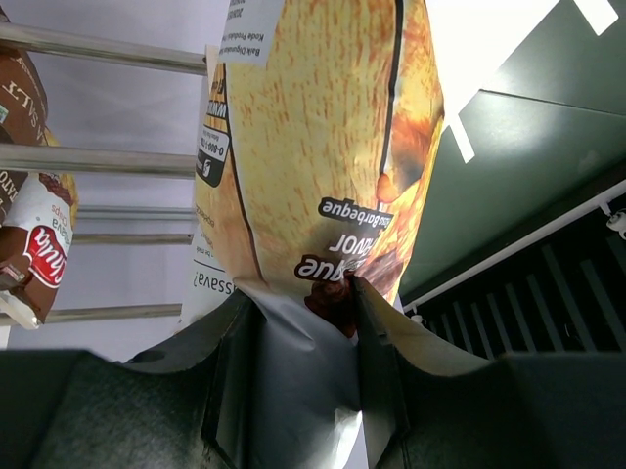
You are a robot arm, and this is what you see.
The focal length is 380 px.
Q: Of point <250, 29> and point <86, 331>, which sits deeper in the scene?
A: Point <86, 331>.
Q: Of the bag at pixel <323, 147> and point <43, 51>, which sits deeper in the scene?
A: Point <43, 51>.
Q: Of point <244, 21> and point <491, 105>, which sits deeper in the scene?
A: Point <491, 105>.
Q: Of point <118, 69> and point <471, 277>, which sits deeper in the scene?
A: Point <471, 277>.
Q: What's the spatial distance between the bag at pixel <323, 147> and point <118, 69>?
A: 0.651 m.
